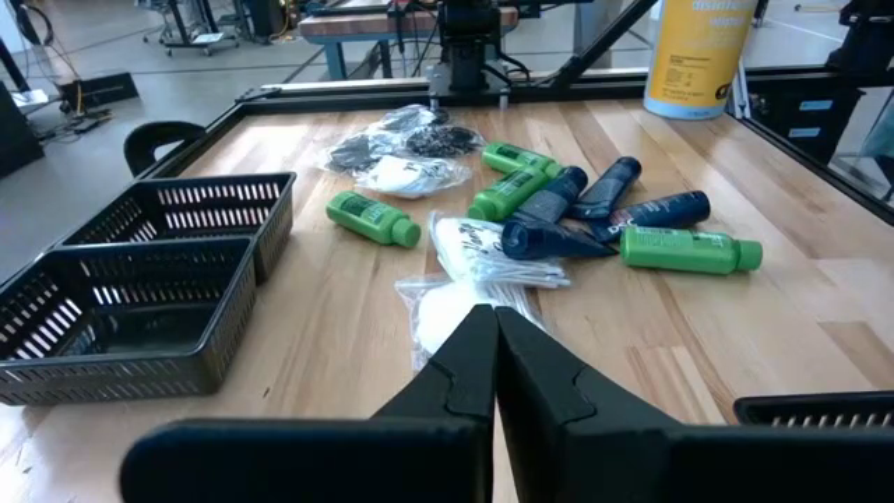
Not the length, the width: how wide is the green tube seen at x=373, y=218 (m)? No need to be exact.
0.04
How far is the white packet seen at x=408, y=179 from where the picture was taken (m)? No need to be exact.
0.48
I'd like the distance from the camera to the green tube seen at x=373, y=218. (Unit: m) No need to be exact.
0.41
